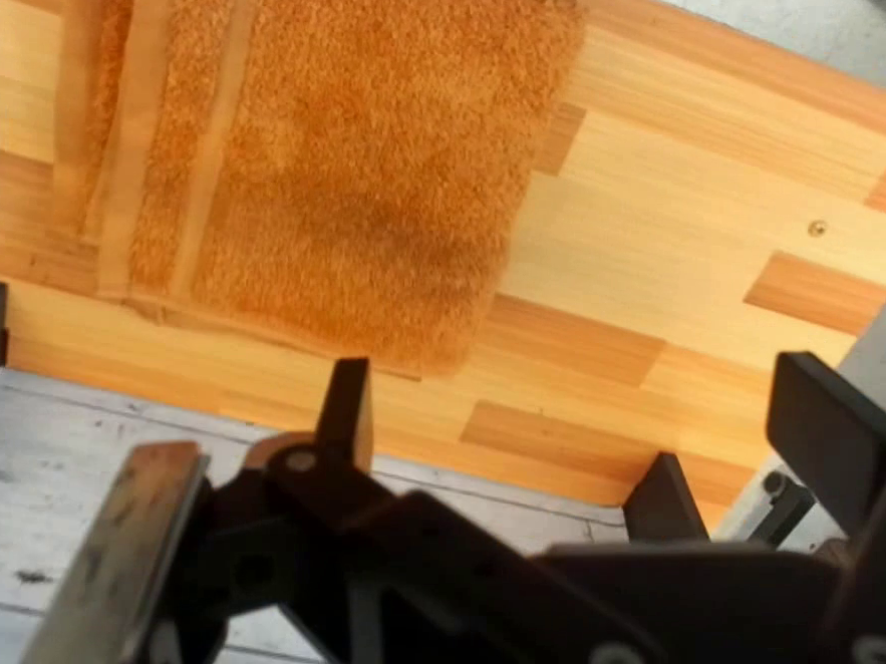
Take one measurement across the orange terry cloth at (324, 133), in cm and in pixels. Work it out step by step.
True size: about 15.5 cm
Edge pixels: (147, 85), (524, 188)
Size in the image = sqrt((524 - 147)^2 + (188 - 85)^2) = 391 px
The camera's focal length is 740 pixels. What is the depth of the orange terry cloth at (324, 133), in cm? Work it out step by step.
Depth = focal length * true size / size in the image = 740 * 15.5 / 391 = 29.3 cm
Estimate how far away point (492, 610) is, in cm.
7.5
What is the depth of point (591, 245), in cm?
32.2
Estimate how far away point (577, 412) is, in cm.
36.8
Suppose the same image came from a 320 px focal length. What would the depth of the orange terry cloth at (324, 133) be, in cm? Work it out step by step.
Depth = focal length * true size / size in the image = 320 * 15.5 / 391 = 12.7 cm
